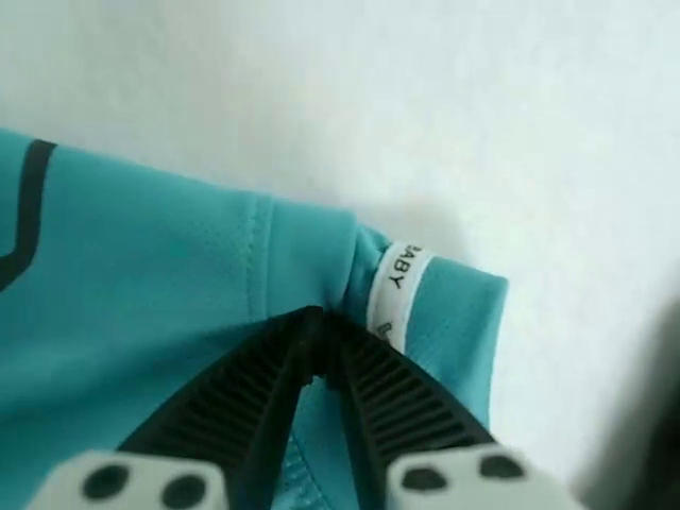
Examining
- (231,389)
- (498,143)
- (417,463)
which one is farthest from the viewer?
(498,143)

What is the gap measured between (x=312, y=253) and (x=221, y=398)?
0.139ft

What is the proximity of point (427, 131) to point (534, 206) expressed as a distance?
0.03m

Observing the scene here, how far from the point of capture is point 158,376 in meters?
0.12

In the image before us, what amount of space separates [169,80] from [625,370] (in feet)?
0.46

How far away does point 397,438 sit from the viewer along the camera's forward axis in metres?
0.09

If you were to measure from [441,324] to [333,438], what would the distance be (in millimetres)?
42

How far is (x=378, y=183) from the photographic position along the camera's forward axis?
118 mm

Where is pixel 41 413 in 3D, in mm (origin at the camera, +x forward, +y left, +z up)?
(119, 76, -39)

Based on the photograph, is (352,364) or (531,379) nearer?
(352,364)

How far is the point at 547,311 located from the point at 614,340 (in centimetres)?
2.2

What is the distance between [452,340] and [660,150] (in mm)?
73

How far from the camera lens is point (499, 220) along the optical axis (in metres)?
0.12

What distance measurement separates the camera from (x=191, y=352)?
4.90 inches

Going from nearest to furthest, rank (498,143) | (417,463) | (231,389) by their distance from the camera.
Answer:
(417,463) → (231,389) → (498,143)

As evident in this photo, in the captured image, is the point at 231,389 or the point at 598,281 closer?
the point at 231,389

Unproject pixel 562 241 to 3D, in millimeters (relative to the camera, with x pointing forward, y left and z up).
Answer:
(126, -56, 4)

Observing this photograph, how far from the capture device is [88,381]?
0.393 feet

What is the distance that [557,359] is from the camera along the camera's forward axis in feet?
0.43

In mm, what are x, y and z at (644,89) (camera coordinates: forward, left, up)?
(122, -75, 42)

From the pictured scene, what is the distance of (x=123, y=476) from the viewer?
72 mm

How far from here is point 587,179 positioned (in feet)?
0.41
